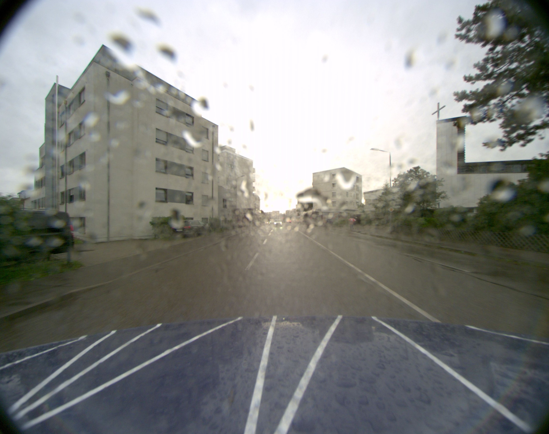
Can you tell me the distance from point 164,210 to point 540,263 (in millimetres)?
23866

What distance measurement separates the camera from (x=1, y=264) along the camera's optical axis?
4.77m

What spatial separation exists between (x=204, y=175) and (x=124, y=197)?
9.10 meters

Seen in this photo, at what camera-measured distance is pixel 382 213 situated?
36658mm

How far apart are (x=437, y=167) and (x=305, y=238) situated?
31708 millimetres

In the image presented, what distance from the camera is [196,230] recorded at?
1643cm

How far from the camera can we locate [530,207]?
8.44 m

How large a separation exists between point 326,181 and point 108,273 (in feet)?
196

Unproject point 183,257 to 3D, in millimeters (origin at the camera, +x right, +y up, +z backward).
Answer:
(-4140, -1735, -8697)

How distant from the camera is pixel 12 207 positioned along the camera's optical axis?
4.89m

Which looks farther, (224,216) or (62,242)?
(224,216)

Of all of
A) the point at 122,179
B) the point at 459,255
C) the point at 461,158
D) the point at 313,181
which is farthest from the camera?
the point at 313,181

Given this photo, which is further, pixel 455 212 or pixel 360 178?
pixel 360 178

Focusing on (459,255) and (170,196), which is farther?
(170,196)

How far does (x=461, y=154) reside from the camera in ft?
99.6

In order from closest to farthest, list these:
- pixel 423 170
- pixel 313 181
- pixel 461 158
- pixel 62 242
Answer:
pixel 62 242
pixel 423 170
pixel 461 158
pixel 313 181

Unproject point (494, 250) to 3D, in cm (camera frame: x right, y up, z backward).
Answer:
(1080, -156, -949)

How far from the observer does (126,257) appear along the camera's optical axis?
8.65 metres

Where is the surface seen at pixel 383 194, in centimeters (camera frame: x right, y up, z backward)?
(2248, 516, -4015)

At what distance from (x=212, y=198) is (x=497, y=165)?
40.5 metres

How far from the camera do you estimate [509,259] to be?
298 inches

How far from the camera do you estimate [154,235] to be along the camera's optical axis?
16.3 metres

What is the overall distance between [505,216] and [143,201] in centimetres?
2469
